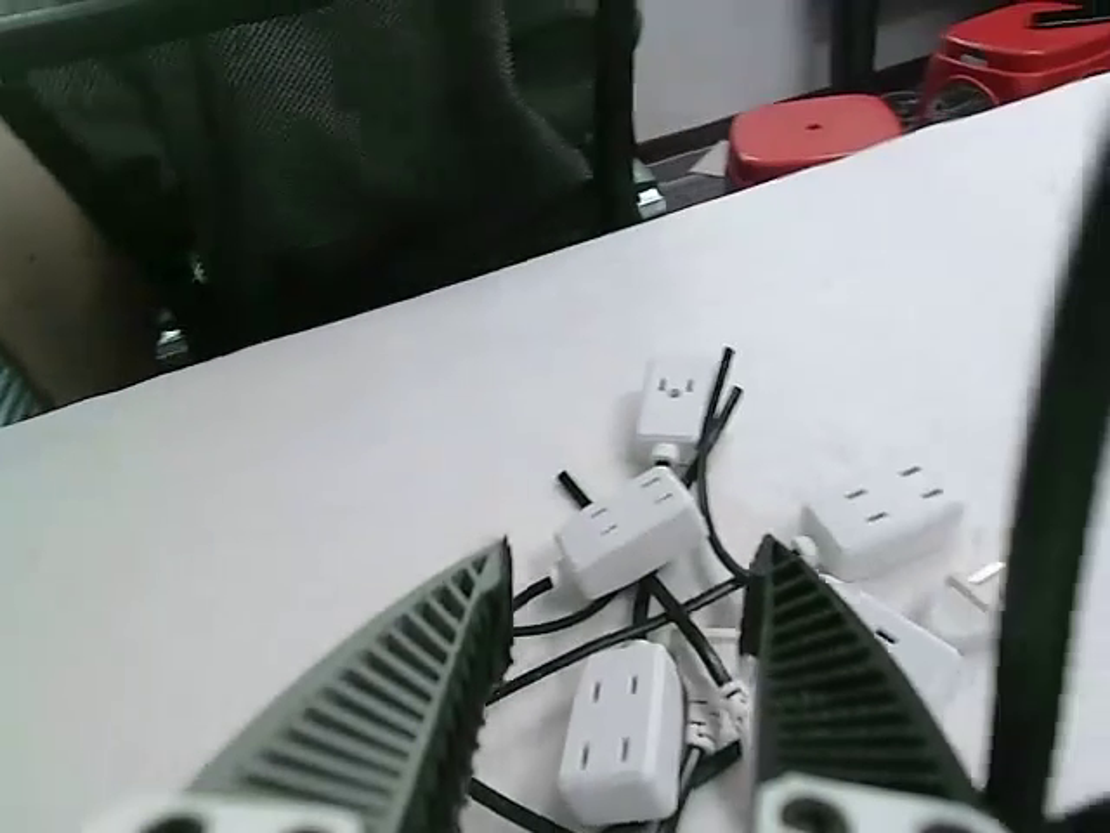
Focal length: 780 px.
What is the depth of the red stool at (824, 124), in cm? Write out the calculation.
Actual span ≈ 28.8 cm
Edges: (727, 155), (888, 104)
Span in the image = √((888 - 727)² + (155 - 104)²) = 169 px
Distance from the camera = focal length · actual span / span in the image = 780 · 28.8 / 169 = 132.9 cm
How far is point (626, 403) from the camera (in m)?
0.333
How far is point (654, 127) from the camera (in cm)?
184.0
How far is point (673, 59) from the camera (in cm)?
176.2
